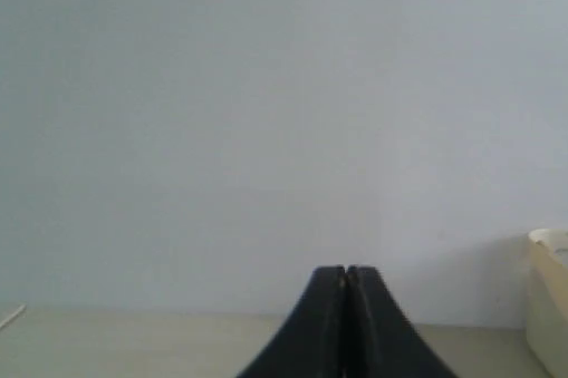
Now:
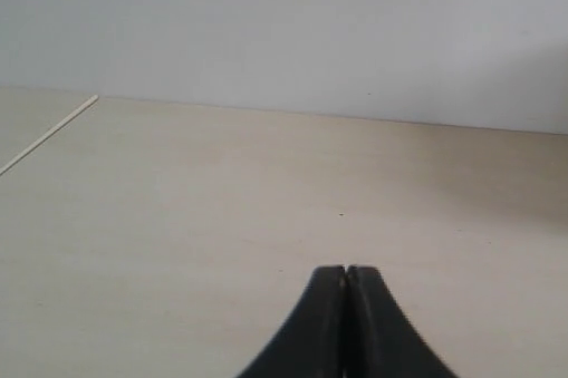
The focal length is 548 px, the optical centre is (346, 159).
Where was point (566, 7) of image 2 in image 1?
[474, 214]
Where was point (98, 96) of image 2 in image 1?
[26, 306]
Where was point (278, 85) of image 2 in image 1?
[214, 288]
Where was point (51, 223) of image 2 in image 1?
out of view
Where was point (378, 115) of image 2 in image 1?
hidden
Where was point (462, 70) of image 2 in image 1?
[389, 270]
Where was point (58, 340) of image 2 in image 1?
out of view
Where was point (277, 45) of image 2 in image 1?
[214, 250]
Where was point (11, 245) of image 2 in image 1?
out of view
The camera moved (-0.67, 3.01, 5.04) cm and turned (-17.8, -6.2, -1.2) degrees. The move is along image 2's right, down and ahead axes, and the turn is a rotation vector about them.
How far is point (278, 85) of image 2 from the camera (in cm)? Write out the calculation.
In image 1: (214, 288)
Lens distortion: small
Corrected for the turn = (214, 288) rotated by (17.8, 6.2, 1.2) degrees = (277, 112)
Parallax in y = 112 − 85 = 27 px
Pixels from centre = 112 − 159 = -47 px
Depth = (focal length × move down − pixels from centre × move ahead) / parallax = (548 × 3.01 − (-47) × 5.04) / 27 = (1649.48 − (-236.88)) / 27 = 1886.36 / 27 = 69.9 cm
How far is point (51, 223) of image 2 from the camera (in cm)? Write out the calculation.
In image 1: out of view, so can't triangulate
Depth by eye ≈ 47.4 cm
